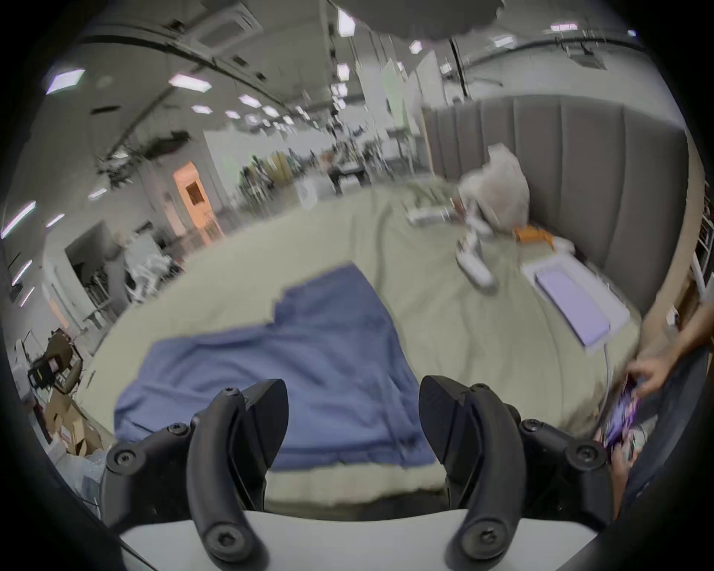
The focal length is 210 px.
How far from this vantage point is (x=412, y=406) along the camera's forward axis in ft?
0.681

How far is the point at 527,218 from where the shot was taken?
391mm

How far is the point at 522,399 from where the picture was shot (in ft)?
0.561

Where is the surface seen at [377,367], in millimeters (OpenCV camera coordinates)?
(25, 102, 250)

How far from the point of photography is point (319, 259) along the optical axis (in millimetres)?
535

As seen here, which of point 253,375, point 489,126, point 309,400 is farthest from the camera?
point 489,126

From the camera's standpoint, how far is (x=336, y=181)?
3.717m

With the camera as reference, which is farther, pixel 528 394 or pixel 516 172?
pixel 516 172

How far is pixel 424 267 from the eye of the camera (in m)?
0.406

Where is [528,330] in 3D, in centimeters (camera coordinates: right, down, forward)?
(24.4, 6.4, 23.3)

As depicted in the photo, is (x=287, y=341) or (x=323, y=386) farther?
(x=287, y=341)

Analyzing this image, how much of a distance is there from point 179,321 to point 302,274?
1.402ft

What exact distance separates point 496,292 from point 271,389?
35.5 centimetres

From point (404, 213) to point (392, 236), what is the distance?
0.487 feet

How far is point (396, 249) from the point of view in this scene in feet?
1.569

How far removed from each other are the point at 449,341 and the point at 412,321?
65mm

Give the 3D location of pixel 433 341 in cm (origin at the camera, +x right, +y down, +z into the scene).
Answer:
(10.5, 7.6, 27.4)

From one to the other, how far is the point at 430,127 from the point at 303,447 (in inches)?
47.04

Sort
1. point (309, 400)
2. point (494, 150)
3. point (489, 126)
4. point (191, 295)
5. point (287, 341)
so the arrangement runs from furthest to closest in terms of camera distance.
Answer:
point (191, 295), point (489, 126), point (494, 150), point (287, 341), point (309, 400)

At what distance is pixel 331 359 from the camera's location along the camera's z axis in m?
0.280

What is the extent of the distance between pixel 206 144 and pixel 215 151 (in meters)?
0.401

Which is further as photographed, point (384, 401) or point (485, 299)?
point (485, 299)

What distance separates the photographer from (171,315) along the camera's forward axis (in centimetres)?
53.2
